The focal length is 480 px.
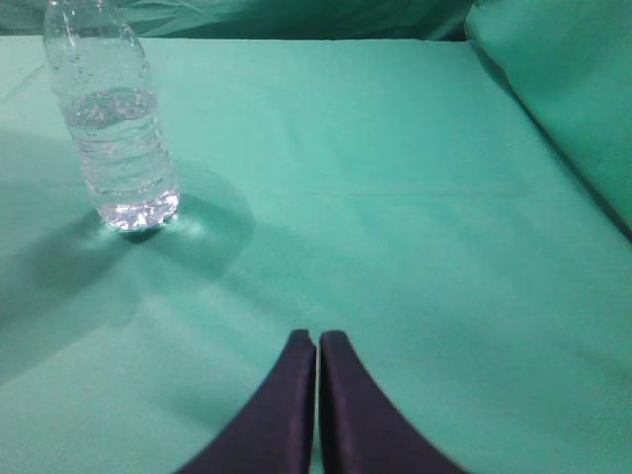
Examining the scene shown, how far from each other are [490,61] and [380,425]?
1.883ft

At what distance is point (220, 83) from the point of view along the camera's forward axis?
0.54 metres

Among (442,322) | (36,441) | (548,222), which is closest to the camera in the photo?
(36,441)

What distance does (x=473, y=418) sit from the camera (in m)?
0.23

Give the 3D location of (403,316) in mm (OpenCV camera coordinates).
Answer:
(50, 56, 282)

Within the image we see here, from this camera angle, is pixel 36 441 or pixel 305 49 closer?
pixel 36 441

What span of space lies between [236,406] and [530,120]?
38.0 cm

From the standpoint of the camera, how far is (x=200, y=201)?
1.209ft

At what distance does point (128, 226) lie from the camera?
33.1 centimetres

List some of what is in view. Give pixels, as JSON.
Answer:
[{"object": "water bottle", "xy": [112, 118]}]

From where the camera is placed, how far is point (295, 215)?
355 mm

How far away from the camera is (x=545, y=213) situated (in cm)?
35.6

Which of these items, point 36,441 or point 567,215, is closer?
point 36,441

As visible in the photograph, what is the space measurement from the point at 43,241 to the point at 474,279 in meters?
0.29

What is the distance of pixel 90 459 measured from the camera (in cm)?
22.2

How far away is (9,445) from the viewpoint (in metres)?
0.23

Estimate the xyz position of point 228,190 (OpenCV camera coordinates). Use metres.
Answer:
(-0.070, -0.023, 0.381)

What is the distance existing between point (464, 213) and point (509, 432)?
16.4 cm
